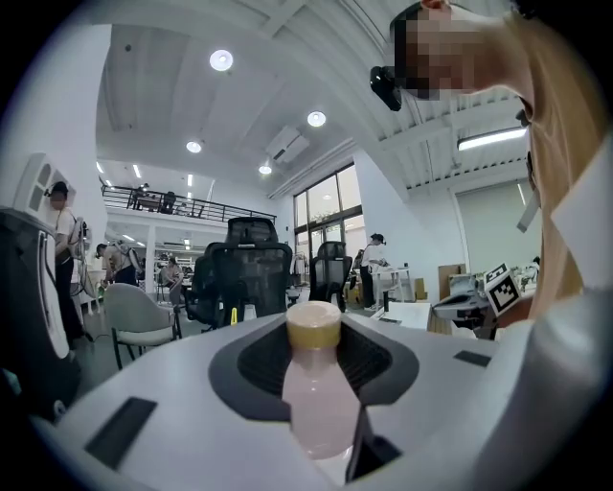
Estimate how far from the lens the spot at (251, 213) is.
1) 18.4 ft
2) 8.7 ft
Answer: 1
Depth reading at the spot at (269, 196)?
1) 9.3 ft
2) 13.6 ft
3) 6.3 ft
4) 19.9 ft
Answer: 4
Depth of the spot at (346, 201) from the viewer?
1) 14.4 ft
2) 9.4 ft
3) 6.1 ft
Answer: 1
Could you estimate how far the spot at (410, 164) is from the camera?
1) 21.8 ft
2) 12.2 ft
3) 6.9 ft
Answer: 3
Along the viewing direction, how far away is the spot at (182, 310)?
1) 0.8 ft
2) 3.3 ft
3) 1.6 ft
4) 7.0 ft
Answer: 4
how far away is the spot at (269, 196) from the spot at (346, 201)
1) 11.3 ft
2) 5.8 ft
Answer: 1
